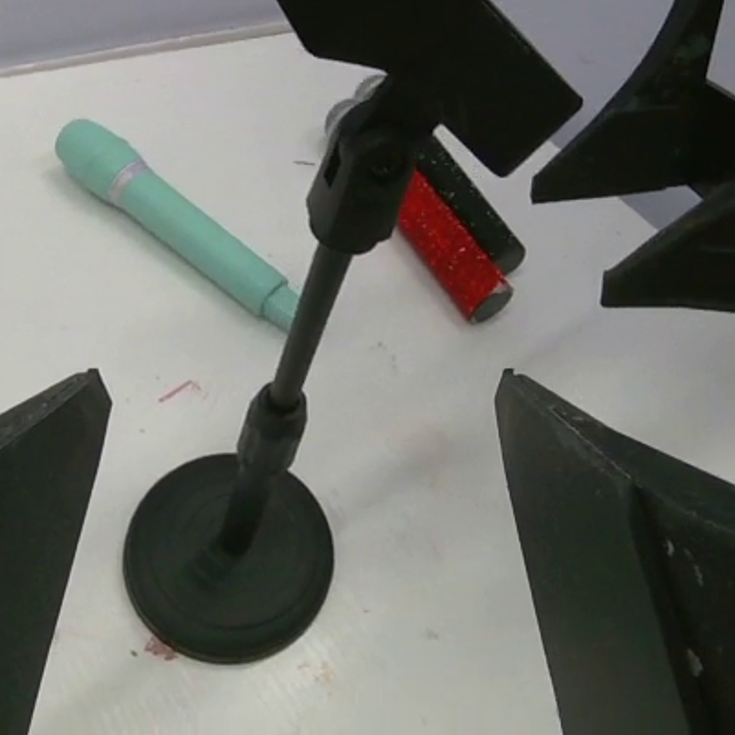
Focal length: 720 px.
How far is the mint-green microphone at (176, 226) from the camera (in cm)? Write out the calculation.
Physical size ≈ 3.3 cm
Opposite edges: (165, 242), (193, 204)
Size in pixels = √((193 - 165)² + (242 - 204)²) = 47 px
Distance from the camera = focal length · physical size / size in pixels = 720 · 3.3 / 47 = 50.6 cm
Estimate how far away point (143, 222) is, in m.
0.501
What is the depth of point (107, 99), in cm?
61.1
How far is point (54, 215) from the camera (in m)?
0.510
